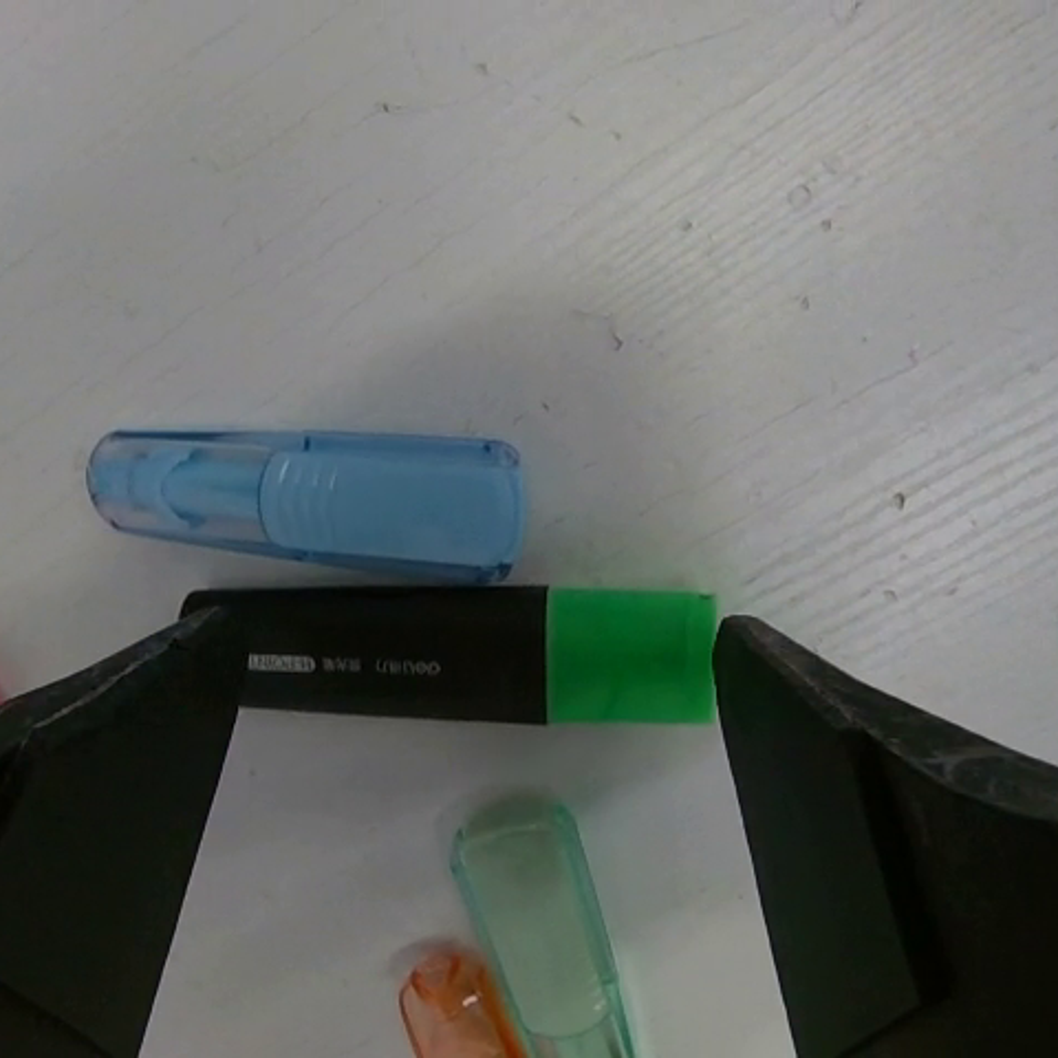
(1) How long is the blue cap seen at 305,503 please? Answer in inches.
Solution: 3.3 inches
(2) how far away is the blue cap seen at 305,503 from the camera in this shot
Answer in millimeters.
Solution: 160 millimeters
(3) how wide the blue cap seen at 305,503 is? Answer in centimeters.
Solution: 2.4 centimeters
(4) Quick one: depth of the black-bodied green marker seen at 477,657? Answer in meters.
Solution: 0.162 meters
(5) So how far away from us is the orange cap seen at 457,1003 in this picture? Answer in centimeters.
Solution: 18.6 centimeters
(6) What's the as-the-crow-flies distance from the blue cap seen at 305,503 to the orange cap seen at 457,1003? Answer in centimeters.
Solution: 11.3 centimeters
